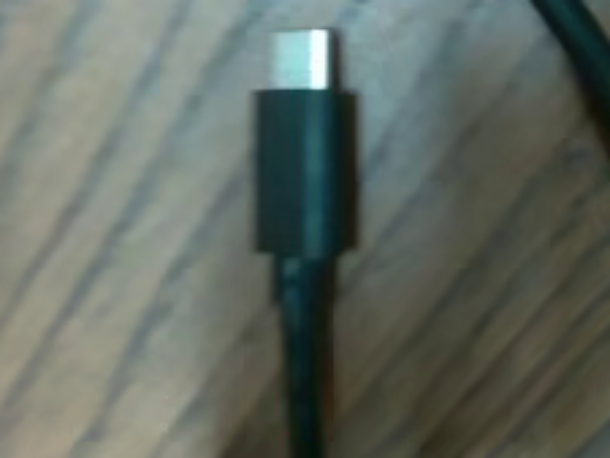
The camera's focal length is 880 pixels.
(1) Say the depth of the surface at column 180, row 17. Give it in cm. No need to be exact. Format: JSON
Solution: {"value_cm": 11}
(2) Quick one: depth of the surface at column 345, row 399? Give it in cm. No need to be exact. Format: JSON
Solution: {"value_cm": 12}
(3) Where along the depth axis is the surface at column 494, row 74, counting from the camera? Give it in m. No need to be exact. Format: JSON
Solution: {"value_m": 0.10}
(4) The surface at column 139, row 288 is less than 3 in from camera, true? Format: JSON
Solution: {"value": false}
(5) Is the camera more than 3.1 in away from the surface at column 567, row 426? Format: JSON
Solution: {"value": true}
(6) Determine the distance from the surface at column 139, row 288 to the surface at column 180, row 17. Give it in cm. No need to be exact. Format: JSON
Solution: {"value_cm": 4}
